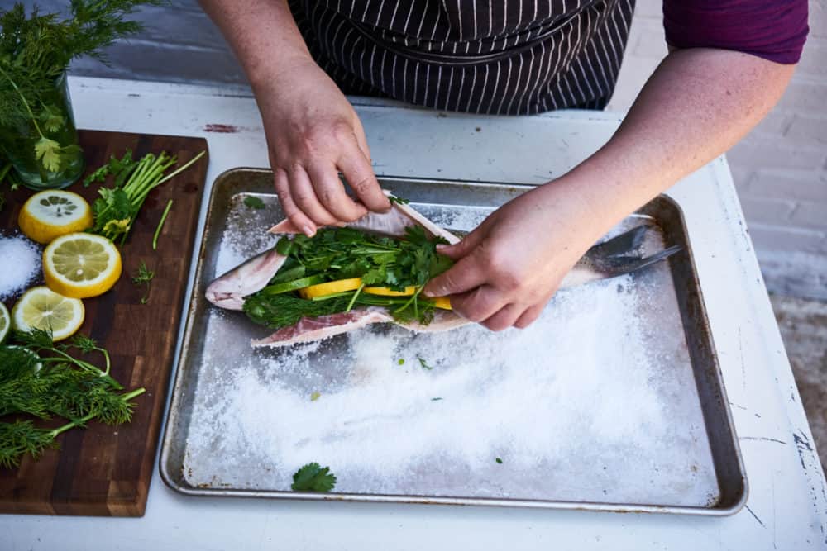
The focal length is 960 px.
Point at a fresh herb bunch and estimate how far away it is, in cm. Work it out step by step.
Pixel: (346, 266)
Endpoints: (245, 299), (451, 261)
Size in the image = sqrt((451 - 245)^2 + (299 - 261)^2) = 209 px
True size: about 18.5 cm
Depth = focal length * true size / size in the image = 960 * 18.5 / 209 = 85.0 cm
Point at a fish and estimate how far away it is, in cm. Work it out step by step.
Pixel: (396, 225)
Endpoints: (207, 298), (677, 249)
Size in the image = sqrt((677 - 207)^2 + (298 - 249)^2) = 473 px
True size: about 41.2 cm
Depth = focal length * true size / size in the image = 960 * 41.2 / 473 = 83.6 cm
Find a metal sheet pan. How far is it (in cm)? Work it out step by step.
Pixel: (581, 458)
Endpoints: (180, 358), (726, 412)
Size in the image = sqrt((726 - 180)^2 + (412 - 358)^2) = 549 px
True size: about 46.5 cm
Depth = focal length * true size / size in the image = 960 * 46.5 / 549 = 81.3 cm
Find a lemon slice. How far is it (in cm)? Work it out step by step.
Pixel: (81, 265)
Endpoints: (43, 266), (120, 264)
Size in the image = sqrt((120 - 43)^2 + (266 - 264)^2) = 77 px
True size: about 6.6 cm
Depth = focal length * true size / size in the image = 960 * 6.6 / 77 = 82.3 cm
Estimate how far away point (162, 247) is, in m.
0.876
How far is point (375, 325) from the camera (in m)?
0.860
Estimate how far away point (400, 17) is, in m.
0.834
